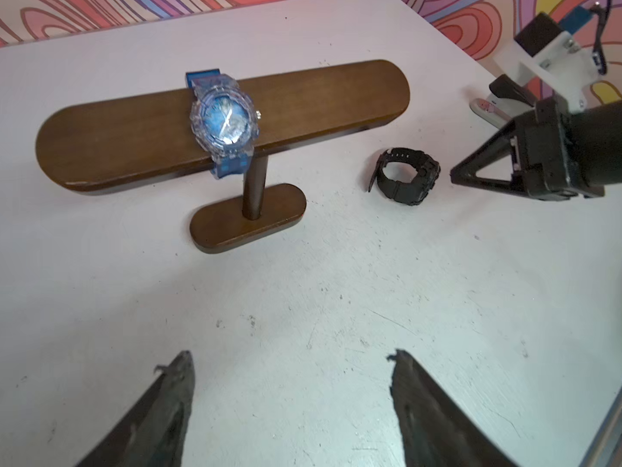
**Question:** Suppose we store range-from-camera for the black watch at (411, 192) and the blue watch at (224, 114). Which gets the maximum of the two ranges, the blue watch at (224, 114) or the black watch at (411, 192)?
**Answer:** the black watch

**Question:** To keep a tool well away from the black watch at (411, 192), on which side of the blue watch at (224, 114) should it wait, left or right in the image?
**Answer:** left

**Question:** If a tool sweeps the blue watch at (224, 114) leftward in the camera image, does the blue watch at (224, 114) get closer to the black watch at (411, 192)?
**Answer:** no

